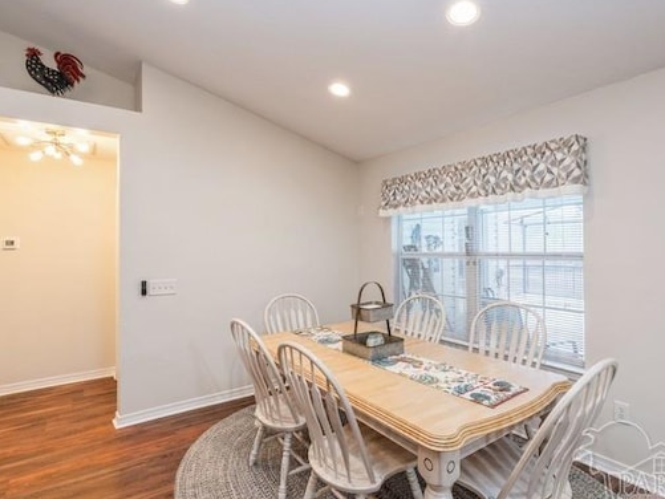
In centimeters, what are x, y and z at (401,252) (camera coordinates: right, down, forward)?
(73, 4, 398)

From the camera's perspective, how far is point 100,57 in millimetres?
3170

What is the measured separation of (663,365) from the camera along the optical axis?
208 cm

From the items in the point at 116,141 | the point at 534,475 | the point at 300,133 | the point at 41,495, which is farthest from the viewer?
the point at 300,133

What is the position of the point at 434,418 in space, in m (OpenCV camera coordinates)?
(0.39, 0.64, 1.42)

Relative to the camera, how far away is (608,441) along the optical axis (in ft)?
7.60

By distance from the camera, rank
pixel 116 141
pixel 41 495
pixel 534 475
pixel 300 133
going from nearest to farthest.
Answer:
pixel 534 475 → pixel 41 495 → pixel 116 141 → pixel 300 133

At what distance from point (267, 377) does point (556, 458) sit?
1387 mm

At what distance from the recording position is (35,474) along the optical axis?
2.36 metres

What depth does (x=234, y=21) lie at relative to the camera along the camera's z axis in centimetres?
243

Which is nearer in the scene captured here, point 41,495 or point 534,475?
point 534,475

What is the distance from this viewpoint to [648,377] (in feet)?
7.03

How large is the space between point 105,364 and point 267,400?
9.57 ft

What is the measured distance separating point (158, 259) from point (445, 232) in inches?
99.7

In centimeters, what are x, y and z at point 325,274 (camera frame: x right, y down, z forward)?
(-7, 27, 419)

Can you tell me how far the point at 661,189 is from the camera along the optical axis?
2095 millimetres

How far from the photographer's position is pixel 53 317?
393cm

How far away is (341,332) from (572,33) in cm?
228

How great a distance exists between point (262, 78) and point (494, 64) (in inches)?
67.9

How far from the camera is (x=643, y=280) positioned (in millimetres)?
2170

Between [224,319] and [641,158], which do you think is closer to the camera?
[641,158]

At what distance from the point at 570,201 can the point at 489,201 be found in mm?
537

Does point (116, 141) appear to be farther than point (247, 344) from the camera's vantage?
Yes
